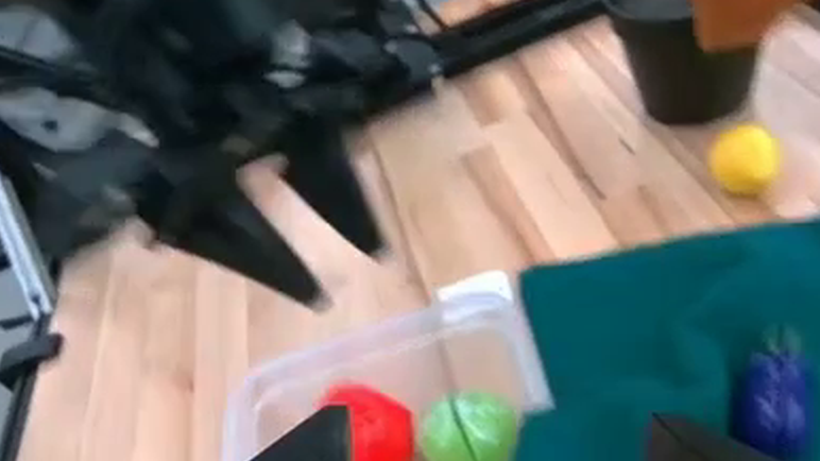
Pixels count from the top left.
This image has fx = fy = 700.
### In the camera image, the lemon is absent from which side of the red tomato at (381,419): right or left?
left

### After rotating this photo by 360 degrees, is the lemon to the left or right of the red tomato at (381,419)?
right

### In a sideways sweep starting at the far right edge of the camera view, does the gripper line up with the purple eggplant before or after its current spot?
before

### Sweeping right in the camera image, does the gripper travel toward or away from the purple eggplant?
toward

